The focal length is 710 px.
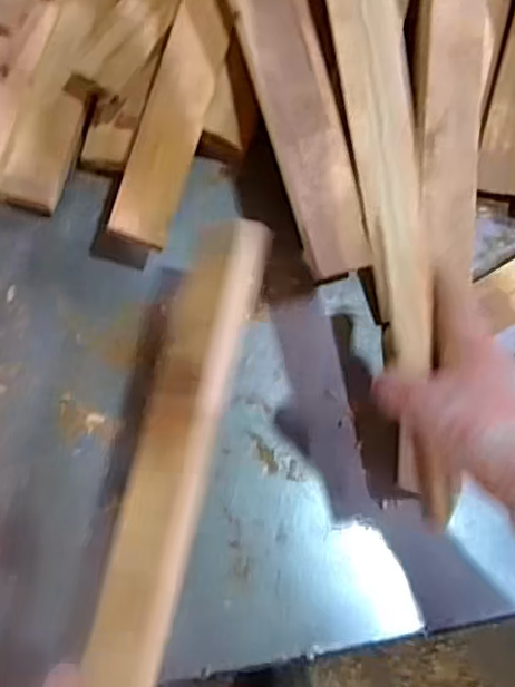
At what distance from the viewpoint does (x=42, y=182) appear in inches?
24.74

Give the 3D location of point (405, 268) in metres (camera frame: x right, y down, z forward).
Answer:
(0.095, -0.048, 0.467)

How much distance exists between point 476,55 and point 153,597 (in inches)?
20.11

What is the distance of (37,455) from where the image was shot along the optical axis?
1.966 ft

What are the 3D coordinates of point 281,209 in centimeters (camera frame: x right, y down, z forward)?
(2.1, -11.9, 63.4)

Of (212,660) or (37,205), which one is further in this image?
(37,205)

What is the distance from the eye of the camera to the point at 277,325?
64.8cm

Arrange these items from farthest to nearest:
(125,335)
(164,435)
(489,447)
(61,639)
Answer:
(125,335)
(61,639)
(164,435)
(489,447)

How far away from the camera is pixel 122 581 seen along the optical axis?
46.2 cm

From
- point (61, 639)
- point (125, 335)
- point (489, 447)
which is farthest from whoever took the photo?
point (125, 335)

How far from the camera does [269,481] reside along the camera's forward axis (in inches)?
24.06

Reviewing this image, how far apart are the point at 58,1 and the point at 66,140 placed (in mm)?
144

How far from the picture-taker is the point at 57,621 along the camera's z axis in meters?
0.57

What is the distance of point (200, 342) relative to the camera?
49.7 cm

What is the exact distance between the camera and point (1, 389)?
2.009 feet

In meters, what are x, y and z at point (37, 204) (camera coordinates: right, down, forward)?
(-0.200, -0.126, 0.630)

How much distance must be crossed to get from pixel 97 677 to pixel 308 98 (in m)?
0.47

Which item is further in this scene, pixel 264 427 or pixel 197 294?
pixel 264 427

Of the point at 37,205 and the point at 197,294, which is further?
the point at 37,205

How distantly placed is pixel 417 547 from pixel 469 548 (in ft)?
0.15

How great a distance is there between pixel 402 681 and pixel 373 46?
120.3 centimetres

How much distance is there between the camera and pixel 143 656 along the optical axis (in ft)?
1.44

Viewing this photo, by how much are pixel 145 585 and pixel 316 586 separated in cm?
19.5
